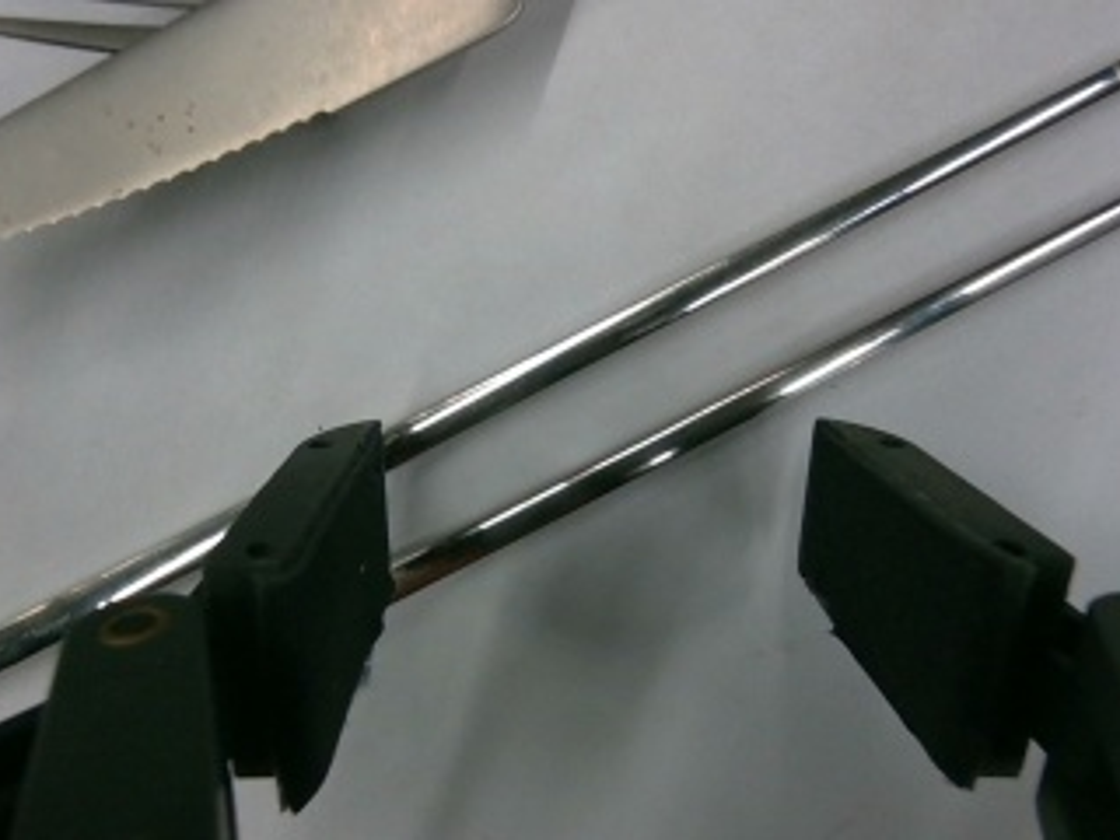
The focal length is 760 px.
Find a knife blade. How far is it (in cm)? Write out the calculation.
Position in the image: (285, 61)
Edges: (123, 55), (174, 178)
Apparent span = sqrt((174 - 123)^2 + (178 - 55)^2) = 133 px
Actual span ≈ 1.5 cm
Depth = focal length * actual span / apparent span = 760 * 1.5 / 133 = 8.6 cm
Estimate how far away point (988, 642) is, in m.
0.07
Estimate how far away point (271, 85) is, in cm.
9.2
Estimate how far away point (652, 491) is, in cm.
11.6
